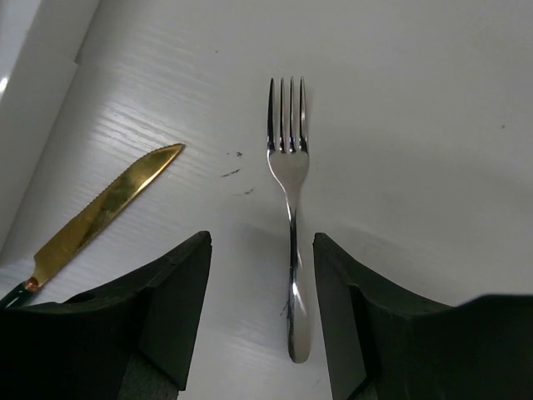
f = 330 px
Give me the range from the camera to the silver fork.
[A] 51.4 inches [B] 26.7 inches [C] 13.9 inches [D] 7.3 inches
[D]
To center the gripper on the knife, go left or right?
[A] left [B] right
[A]
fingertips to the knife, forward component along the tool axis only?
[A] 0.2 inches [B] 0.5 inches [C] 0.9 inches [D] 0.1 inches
[C]
